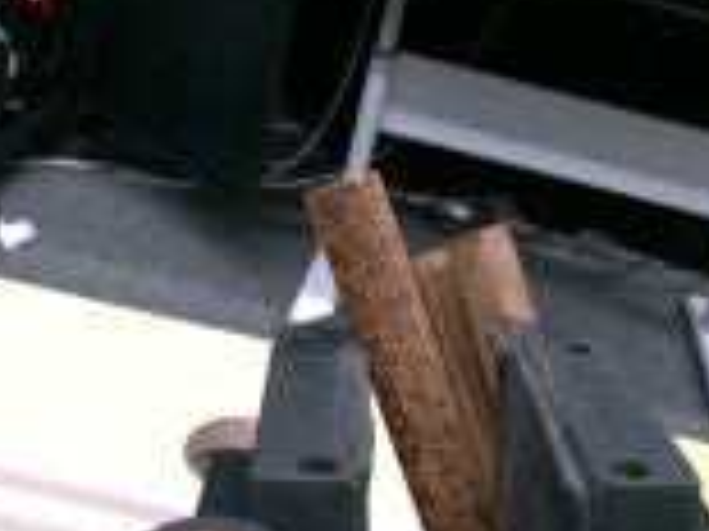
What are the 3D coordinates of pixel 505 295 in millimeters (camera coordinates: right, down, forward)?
(16, 3, 107)

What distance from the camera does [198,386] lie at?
1.433ft

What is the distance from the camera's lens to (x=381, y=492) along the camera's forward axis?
403 mm

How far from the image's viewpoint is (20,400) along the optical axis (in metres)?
0.404

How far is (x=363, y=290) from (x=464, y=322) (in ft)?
0.045

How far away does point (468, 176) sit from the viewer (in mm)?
2180

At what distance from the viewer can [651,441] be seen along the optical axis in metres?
0.079

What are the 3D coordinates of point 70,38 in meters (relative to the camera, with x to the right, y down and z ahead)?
(-0.549, -0.434, 1.976)

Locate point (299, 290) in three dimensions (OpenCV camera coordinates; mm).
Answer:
(-96, 47, 1753)

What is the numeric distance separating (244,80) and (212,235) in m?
0.339

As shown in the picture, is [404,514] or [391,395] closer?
[391,395]

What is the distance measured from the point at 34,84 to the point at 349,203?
6.357 ft

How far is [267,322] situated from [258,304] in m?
0.062

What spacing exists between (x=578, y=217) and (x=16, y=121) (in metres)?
1.160

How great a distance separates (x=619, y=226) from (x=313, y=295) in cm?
77.9

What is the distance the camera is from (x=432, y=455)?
0.318ft

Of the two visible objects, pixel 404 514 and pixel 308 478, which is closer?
pixel 308 478

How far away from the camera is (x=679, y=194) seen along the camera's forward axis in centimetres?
181.9

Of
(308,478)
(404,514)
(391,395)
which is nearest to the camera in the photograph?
(308,478)

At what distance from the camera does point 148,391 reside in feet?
1.402

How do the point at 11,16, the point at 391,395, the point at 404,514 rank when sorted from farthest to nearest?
1. the point at 11,16
2. the point at 404,514
3. the point at 391,395

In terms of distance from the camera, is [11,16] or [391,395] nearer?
[391,395]

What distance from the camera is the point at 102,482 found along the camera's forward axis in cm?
37.1
